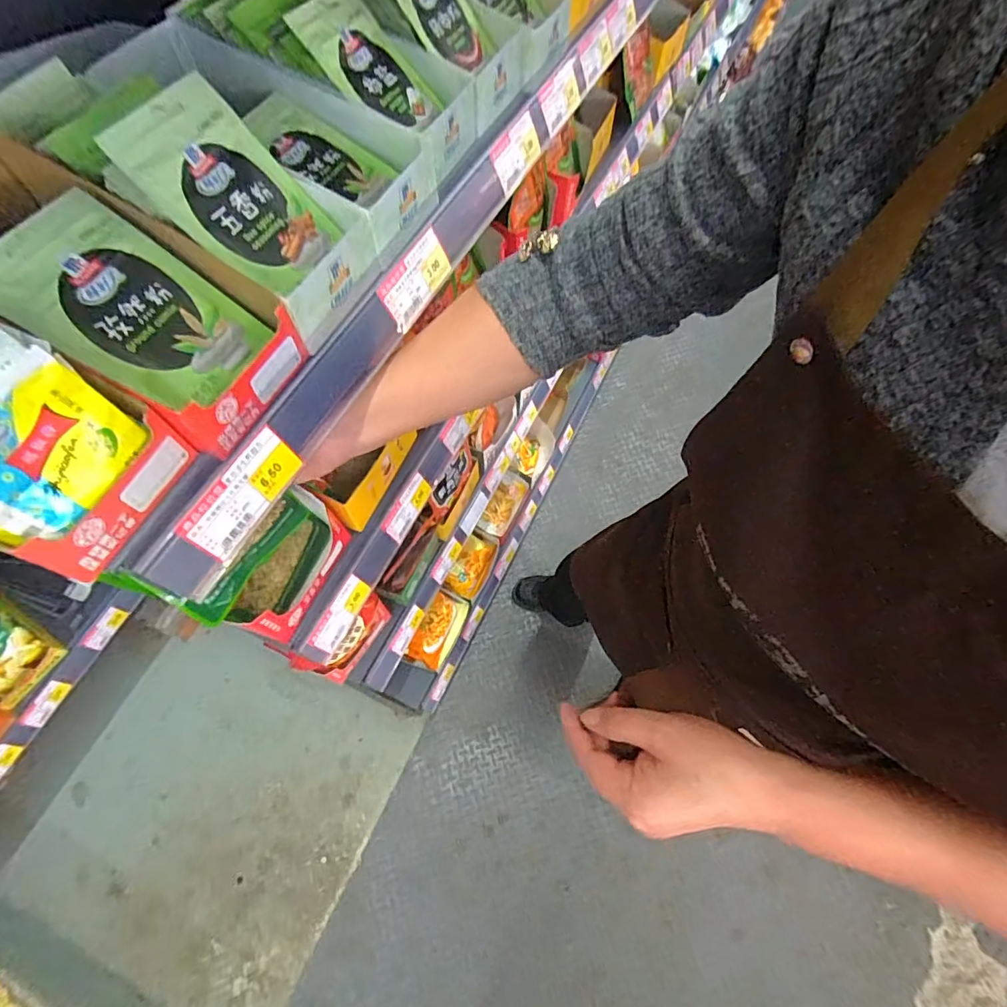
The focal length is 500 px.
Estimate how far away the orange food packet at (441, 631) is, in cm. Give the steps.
Edge pixels: (455, 597), (421, 665)
Physical span ≈ 16.3 cm
Span in the image = sqrt((455 - 421)^2 + (665 - 597)^2) = 76 px
Depth = focal length * physical span / span in the image = 500 * 16.3 / 76 = 107.2 cm
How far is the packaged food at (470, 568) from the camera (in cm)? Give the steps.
Edge pixels: (487, 540), (456, 596)
Physical span ≈ 14.6 cm
Span in the image = sqrt((487 - 456)^2 + (596 - 540)^2) = 64 px
Depth = focal length * physical span / span in the image = 500 * 14.6 / 64 = 114.1 cm
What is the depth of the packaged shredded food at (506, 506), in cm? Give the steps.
Edge pixels: (520, 476), (485, 537)
Physical span ≈ 17.1 cm
Span in the image = sqrt((520 - 485)^2 + (537 - 476)^2) = 70 px
Depth = focal length * physical span / span in the image = 500 * 17.1 / 70 = 122.1 cm
